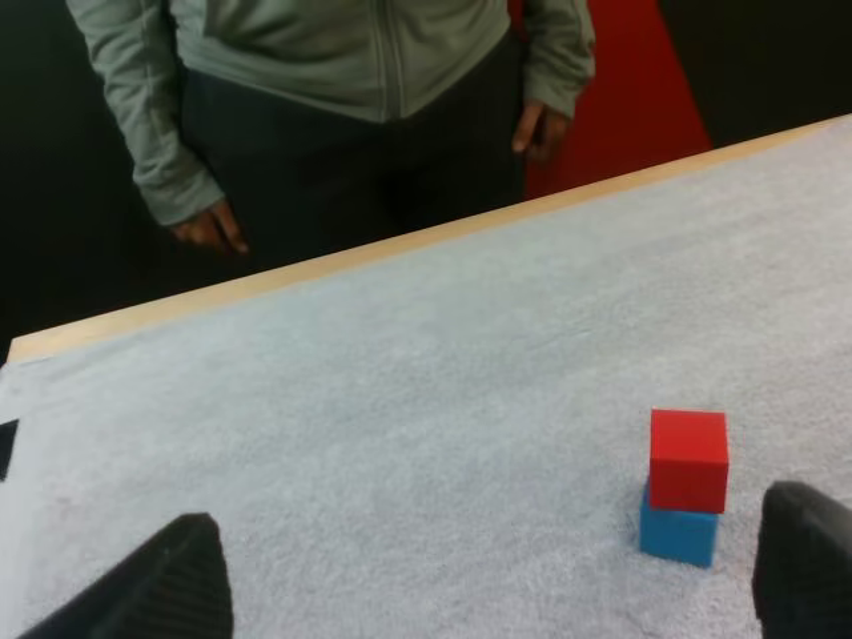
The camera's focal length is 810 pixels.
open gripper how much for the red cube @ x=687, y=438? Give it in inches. About 1.4 in.
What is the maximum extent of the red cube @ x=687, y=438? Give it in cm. About 5.2 cm.
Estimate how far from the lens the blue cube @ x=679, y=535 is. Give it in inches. About 17.4 in.
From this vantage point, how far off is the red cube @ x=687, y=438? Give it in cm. About 41.7 cm.
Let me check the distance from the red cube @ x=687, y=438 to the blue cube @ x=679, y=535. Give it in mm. About 61 mm.
